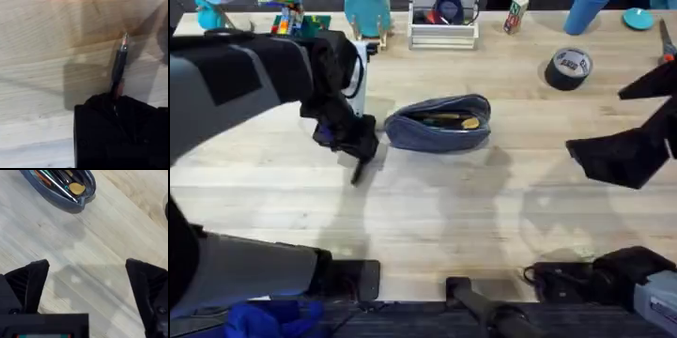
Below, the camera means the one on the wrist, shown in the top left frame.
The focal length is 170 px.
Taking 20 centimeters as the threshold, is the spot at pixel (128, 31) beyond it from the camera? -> No.
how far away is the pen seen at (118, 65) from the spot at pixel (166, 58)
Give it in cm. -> 5.4 centimeters.
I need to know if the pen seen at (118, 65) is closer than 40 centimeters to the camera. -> Yes.
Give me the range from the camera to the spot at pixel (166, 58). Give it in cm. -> 19.1 centimeters.
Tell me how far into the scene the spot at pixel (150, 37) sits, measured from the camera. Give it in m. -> 0.176 meters.
